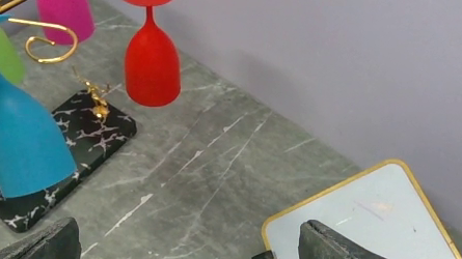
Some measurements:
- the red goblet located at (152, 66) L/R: left
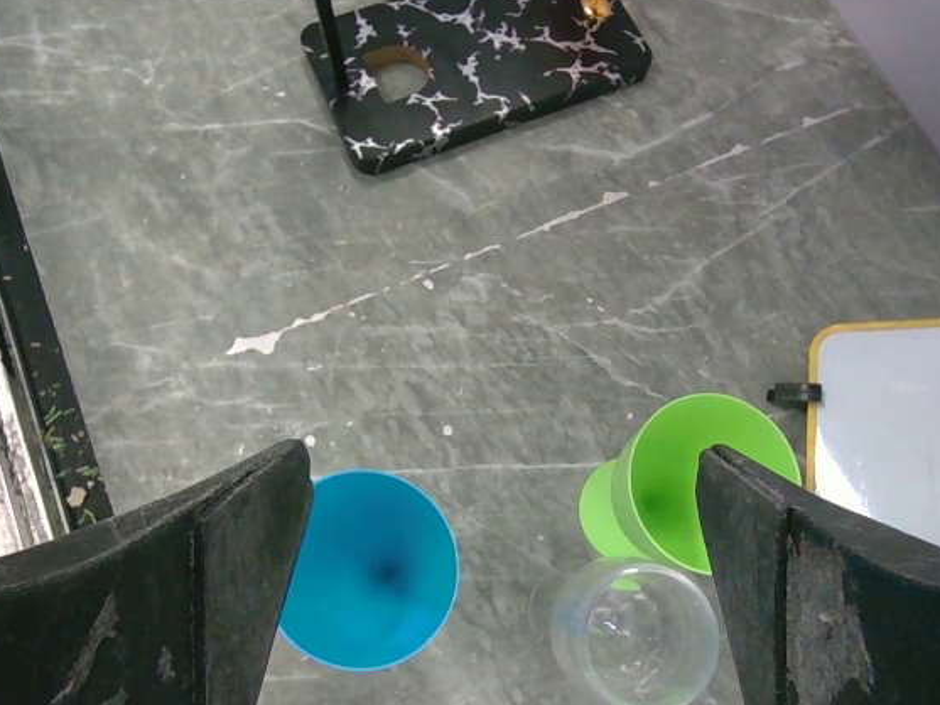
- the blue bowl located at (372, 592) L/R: left
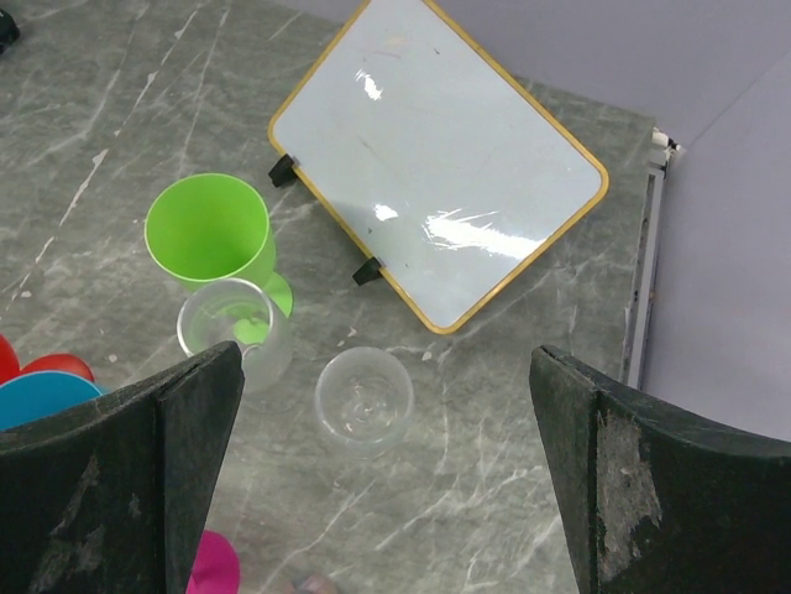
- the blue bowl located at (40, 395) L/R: left
